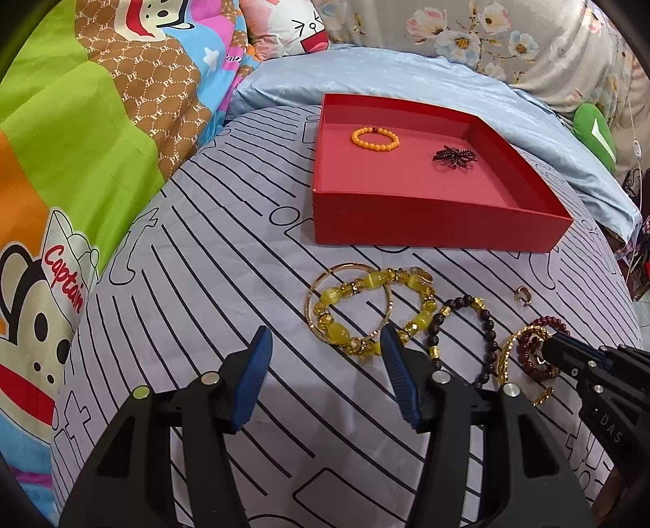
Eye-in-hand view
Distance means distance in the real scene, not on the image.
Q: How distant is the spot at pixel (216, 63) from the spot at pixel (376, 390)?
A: 534 millimetres
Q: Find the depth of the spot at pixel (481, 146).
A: About 289 millimetres.
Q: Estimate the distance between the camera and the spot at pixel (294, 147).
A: Depth: 284 millimetres.
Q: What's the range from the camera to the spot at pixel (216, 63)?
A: Roughly 317 millimetres from the viewpoint.
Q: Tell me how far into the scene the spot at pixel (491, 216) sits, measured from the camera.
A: About 151 millimetres.
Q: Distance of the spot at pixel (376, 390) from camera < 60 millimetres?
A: no
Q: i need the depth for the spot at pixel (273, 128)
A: I'd say 328 millimetres.
